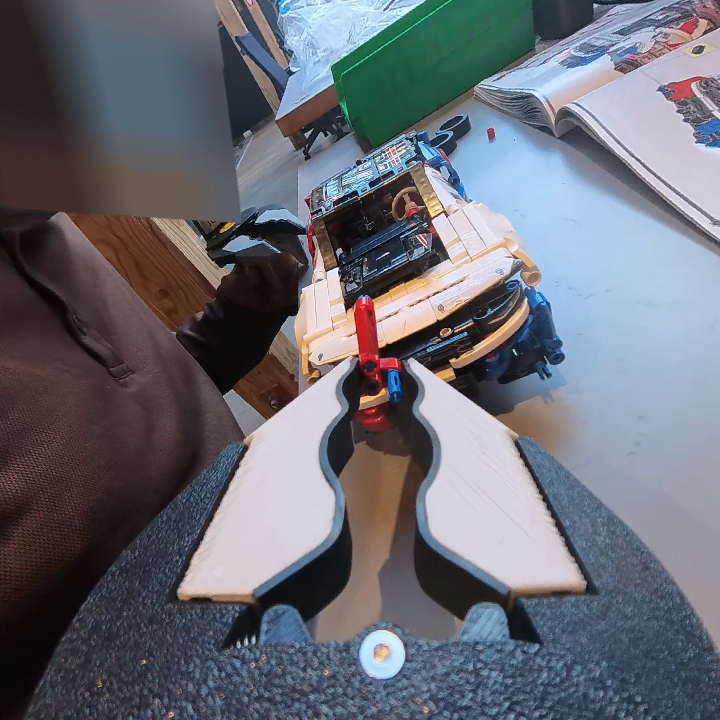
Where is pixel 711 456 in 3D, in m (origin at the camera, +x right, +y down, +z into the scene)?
(0.133, 0.037, 0.137)

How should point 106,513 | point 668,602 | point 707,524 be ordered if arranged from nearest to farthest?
point 668,602 < point 707,524 < point 106,513

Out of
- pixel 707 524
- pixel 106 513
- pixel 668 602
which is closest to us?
pixel 668 602

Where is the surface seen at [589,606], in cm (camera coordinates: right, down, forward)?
(3.6, 3.9, 5.5)

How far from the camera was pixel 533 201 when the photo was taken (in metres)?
0.326

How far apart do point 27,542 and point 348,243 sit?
0.226 metres

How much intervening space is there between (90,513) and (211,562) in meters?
0.183

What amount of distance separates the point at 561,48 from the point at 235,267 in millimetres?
455

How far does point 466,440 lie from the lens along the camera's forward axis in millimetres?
93

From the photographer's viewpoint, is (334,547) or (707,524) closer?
(334,547)

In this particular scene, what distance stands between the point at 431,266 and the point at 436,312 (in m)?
0.037

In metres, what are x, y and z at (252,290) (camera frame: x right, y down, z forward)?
(-0.118, -0.074, 0.461)

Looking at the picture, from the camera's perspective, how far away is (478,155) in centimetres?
44.5

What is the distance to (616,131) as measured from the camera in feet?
0.961

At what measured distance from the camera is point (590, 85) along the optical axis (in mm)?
370

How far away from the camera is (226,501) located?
0.255 ft

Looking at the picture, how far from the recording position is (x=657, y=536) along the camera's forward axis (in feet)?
0.419

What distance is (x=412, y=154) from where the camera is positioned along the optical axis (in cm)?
25.0

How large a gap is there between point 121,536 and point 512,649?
233mm

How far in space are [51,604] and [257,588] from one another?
190 mm

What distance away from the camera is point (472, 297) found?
0.164 m

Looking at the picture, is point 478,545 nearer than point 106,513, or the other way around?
point 478,545
